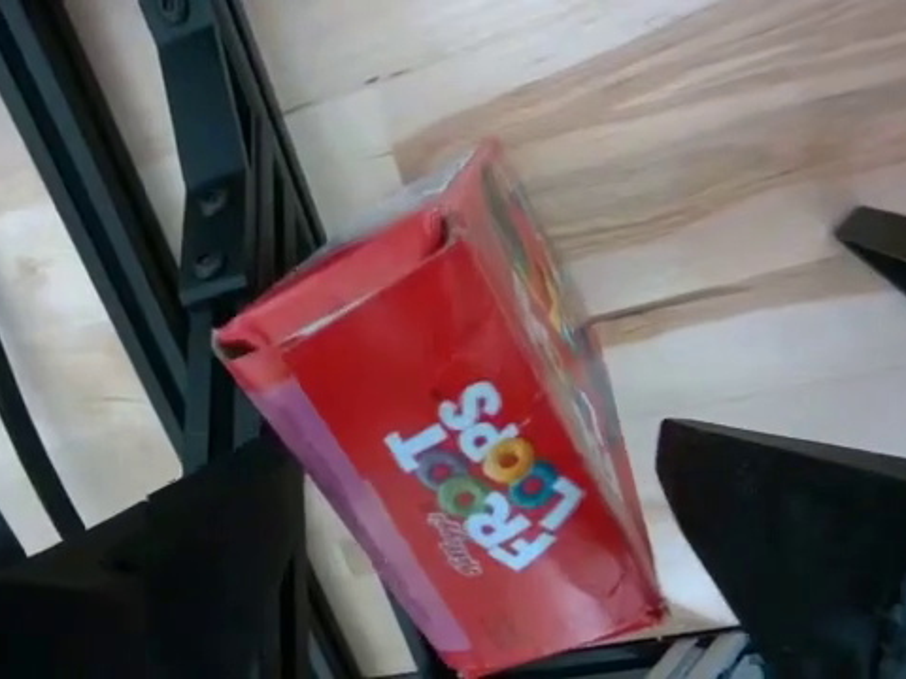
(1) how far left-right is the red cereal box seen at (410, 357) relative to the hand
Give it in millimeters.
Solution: 12 mm left.
